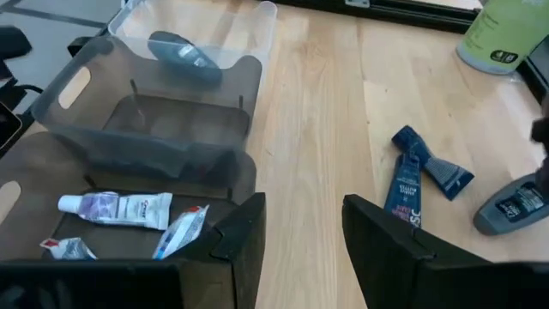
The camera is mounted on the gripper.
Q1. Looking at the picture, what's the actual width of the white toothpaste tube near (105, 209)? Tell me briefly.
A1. Something like 2.9 centimeters.

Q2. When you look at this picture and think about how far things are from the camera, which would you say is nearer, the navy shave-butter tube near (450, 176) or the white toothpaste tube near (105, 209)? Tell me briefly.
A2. Should be the white toothpaste tube.

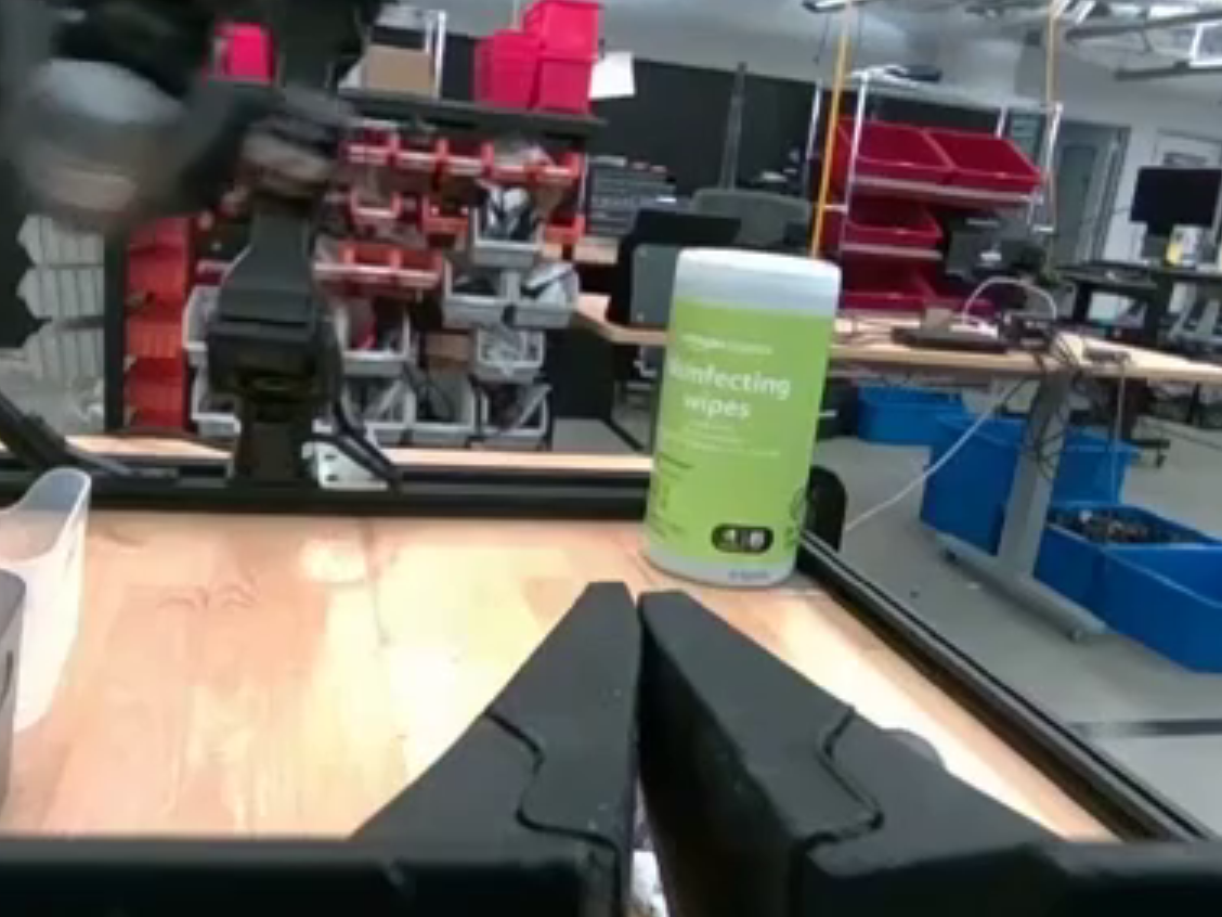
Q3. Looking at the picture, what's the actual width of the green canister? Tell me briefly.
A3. Something like 10.1 centimeters.

